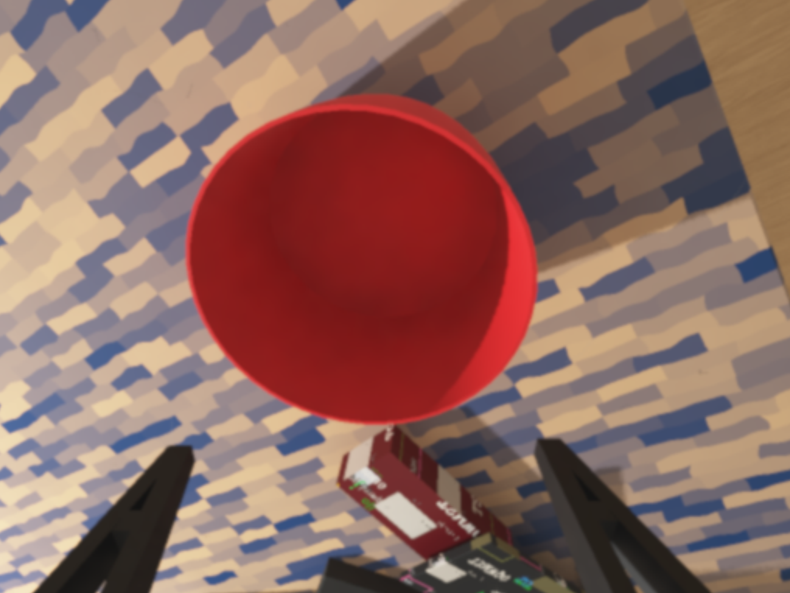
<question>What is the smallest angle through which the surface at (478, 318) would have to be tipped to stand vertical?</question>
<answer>about 2 degrees</answer>
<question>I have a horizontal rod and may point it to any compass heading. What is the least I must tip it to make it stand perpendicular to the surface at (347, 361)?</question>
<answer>about 2 degrees</answer>
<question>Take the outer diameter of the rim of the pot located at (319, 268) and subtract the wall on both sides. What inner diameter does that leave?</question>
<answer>about 11.0 centimeters</answer>
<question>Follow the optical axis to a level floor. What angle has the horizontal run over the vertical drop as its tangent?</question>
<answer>about 29 degrees</answer>
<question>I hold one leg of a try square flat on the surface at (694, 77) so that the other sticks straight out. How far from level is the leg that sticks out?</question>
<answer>about 90 degrees</answer>
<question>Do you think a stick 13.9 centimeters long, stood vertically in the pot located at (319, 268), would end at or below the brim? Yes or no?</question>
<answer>no</answer>
